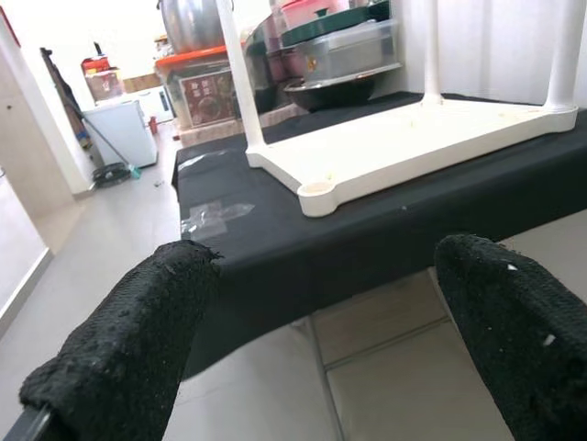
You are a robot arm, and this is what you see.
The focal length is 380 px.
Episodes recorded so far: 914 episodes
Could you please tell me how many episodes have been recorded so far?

So far, 914 episodes have been recorded.

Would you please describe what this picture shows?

A gripper with two black, fuzzy-covered fingers is in front of a table with a black cover and a white plastic rack, with storage containers and a tiled room behind.

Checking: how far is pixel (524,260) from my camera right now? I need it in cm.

7.9 cm.

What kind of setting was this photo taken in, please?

It was taken indoors, in a room with a pale, glossy floor and household items stored around it.

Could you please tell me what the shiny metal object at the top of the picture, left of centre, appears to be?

It appears to be a large metal pot.

